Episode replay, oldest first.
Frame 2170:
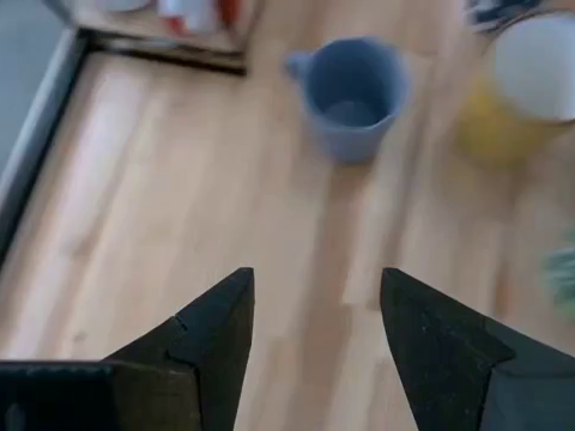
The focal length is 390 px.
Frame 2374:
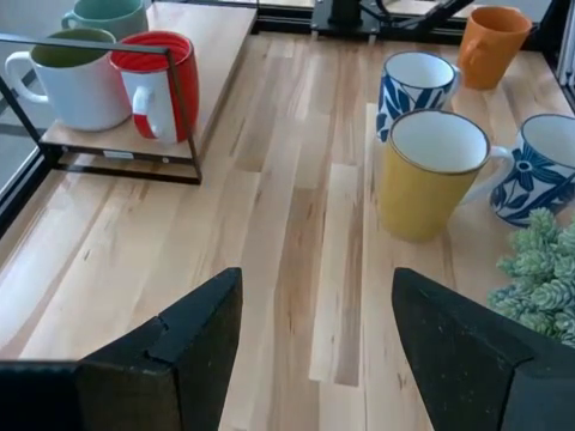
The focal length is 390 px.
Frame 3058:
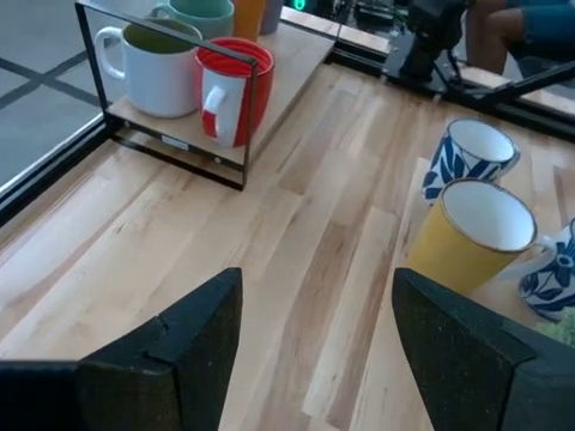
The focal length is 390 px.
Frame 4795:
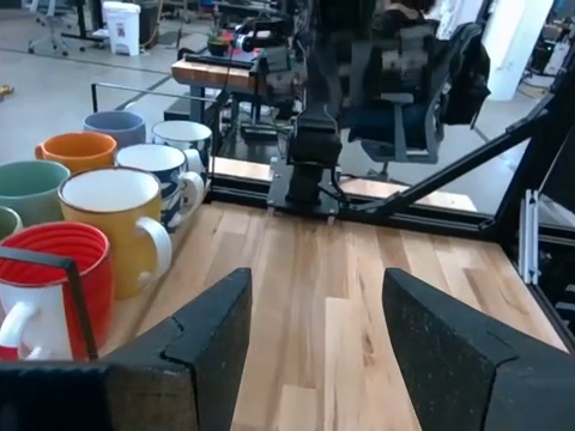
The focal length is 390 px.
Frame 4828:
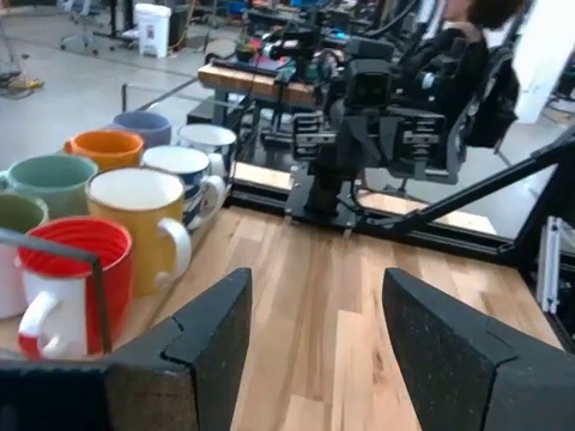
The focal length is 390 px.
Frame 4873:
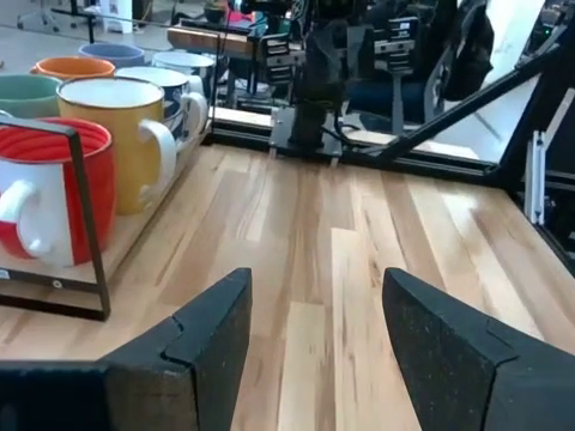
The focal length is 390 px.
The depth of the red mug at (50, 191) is 10.7 inches.
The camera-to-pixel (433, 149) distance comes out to 30.2 inches.
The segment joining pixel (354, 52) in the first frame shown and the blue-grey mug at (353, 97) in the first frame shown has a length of 2.7 inches.
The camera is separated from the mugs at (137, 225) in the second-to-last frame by 14.2 inches.
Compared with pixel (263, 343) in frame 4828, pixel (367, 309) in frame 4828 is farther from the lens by 3.2 inches.
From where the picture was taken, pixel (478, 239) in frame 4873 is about 21.2 inches away.
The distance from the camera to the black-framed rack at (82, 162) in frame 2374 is 20.2 inches.
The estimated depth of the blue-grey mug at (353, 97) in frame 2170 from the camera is 15.8 inches.
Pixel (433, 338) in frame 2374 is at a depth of 3.3 inches.
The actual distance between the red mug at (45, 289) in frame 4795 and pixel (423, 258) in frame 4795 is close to 20.9 inches.
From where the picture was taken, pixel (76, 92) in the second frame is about 17.0 inches away.
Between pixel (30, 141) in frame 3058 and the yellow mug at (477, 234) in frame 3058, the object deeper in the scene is pixel (30, 141) in frame 3058.
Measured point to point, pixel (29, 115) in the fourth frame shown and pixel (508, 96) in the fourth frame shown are 189.8 inches apart.
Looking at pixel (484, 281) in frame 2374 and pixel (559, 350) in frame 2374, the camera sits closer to pixel (559, 350) in frame 2374.
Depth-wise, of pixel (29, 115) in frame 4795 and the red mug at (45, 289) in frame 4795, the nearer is the red mug at (45, 289) in frame 4795.
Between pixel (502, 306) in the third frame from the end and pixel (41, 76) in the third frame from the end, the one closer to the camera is pixel (502, 306) in the third frame from the end.
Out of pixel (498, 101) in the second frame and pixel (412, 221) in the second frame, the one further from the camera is pixel (498, 101) in the second frame.
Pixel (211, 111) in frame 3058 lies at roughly 15.7 inches from the camera.
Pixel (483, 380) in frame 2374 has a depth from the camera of 2.7 inches.
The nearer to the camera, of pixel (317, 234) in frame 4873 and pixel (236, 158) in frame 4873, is pixel (317, 234) in frame 4873.
